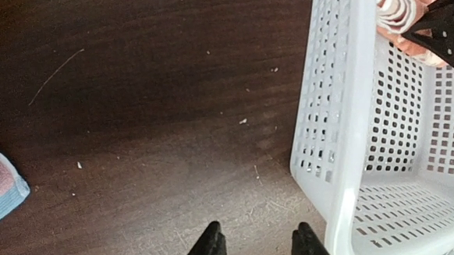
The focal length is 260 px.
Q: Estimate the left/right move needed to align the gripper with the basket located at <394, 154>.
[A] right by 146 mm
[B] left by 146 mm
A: A
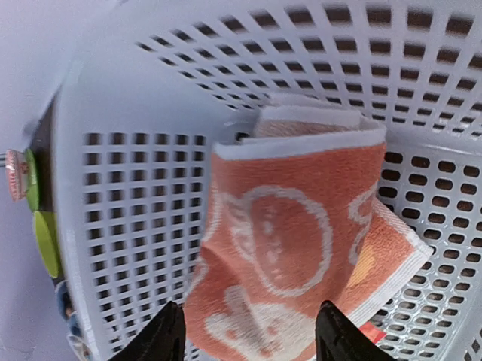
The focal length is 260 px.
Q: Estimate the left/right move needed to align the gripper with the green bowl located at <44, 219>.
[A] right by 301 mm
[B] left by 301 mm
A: B
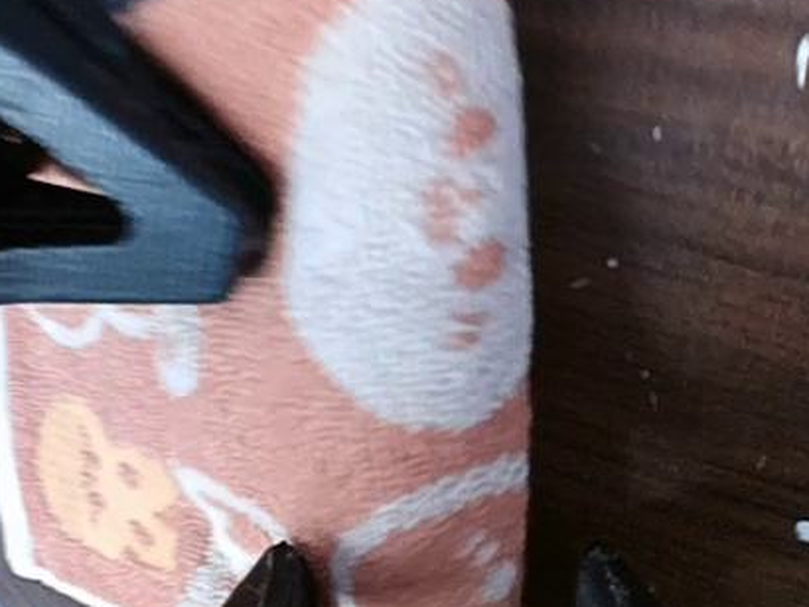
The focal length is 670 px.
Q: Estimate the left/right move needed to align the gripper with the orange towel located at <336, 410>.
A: Left by 14 mm.
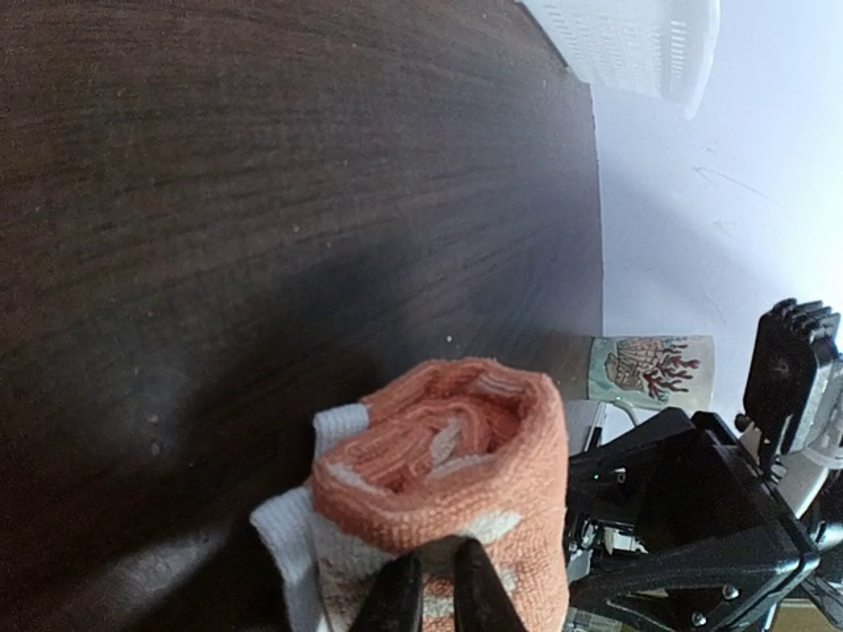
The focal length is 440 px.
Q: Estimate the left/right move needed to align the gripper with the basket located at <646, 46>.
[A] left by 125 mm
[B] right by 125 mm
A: B
